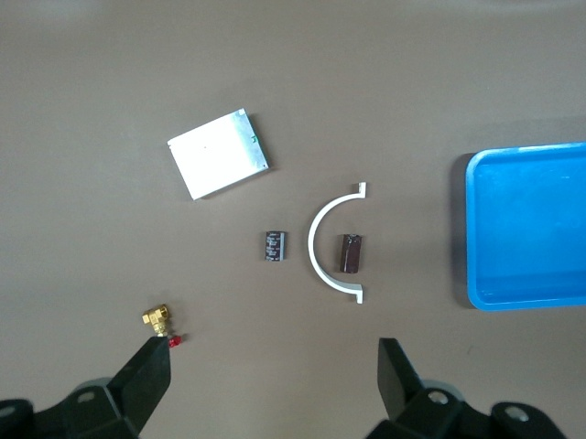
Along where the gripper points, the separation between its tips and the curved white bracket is 0.417 m.
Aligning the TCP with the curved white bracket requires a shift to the right.
